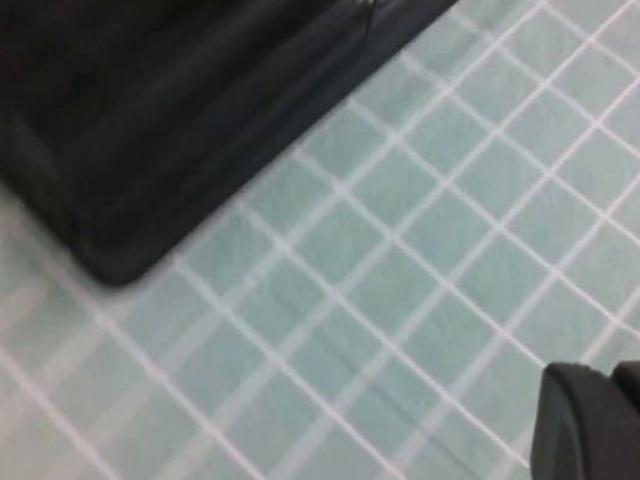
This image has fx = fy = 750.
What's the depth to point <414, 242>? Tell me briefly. 16.7 in from the camera.
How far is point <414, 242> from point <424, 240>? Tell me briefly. 0.2 in or so.
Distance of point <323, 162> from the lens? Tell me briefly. Close to 17.7 in.
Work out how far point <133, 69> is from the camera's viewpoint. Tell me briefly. It's roughly 17.9 in from the lens.
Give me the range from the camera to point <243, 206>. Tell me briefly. Roughly 17.2 in from the viewpoint.
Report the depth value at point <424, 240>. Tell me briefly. Estimated at 16.8 in.
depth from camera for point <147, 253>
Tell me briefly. Maybe 16.4 in.
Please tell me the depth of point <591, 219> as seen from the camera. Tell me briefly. About 17.2 in.
